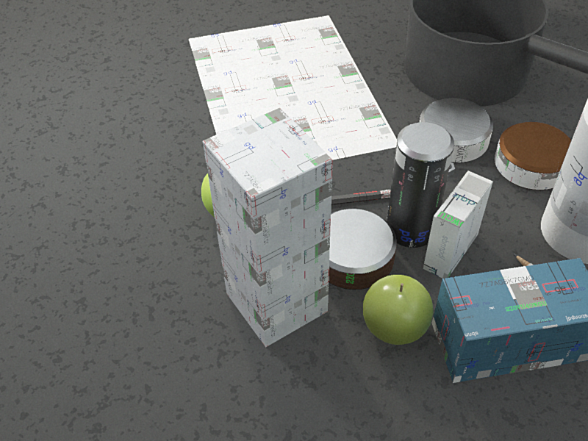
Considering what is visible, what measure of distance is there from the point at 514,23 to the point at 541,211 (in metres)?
0.311

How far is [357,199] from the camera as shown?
2.501ft

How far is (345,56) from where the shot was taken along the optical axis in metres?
0.951

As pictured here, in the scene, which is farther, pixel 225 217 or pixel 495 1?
pixel 495 1

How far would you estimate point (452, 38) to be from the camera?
0.810 meters

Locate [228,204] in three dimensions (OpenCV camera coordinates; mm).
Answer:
(-53, -13, 549)

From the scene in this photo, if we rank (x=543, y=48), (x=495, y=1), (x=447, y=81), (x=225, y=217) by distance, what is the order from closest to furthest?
(x=225, y=217)
(x=543, y=48)
(x=447, y=81)
(x=495, y=1)

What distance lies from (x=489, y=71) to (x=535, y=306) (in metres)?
0.356

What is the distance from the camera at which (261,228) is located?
522mm

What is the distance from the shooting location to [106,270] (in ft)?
2.335

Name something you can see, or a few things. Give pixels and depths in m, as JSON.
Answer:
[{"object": "pot", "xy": [480, 62], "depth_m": 0.822}, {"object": "box", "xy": [272, 221], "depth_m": 0.525}]

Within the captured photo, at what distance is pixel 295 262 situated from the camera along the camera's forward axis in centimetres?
58.1

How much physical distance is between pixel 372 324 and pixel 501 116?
380 mm

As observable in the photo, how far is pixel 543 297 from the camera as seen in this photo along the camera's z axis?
0.591m

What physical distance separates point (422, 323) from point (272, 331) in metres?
0.137

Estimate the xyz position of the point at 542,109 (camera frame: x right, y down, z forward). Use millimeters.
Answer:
(314, -140, 868)

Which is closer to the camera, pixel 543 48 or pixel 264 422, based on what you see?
pixel 264 422

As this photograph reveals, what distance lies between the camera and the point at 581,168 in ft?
2.092
